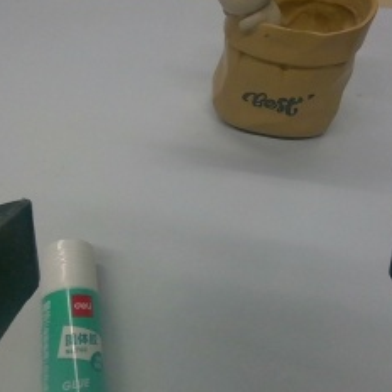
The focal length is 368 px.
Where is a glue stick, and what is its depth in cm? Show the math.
Pixel: (72, 323)
Edges: (41, 317), (101, 315)
Apparent span = sqrt((101 - 41)^2 + (317 - 315)^2) = 60 px
Real span ≈ 2.4 cm
Depth = focal length * real span / apparent span = 368 * 2.4 / 60 = 14.7 cm
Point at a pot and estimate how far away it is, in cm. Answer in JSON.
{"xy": [289, 63], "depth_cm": 19.1}
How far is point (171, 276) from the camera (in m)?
0.19
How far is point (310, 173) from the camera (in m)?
0.22
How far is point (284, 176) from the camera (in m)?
0.22
